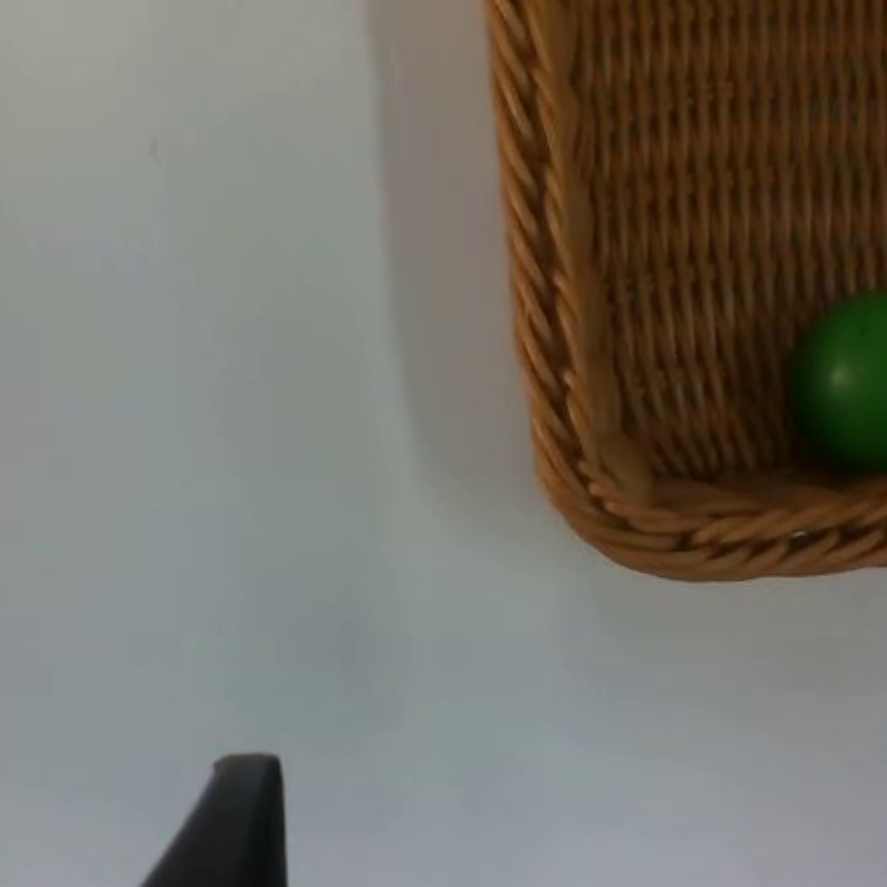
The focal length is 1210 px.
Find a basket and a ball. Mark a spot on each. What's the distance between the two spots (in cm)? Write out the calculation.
Basket: pixel (548, 300), depth ~ 27.5 cm
Ball: pixel (872, 381), depth ~ 28.5 cm
Offset across the image ~ 7.8 cm
Depth offset = 28.5 - 27.5 = 1.0 cm
Straight-line distance = sqrt(offset across the image**2 + depth offset**2) = sqrt(7.8**2 + 1.0**2) = 7.9 cm
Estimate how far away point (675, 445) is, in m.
0.32
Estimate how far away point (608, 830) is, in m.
0.31
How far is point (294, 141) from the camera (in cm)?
34.1
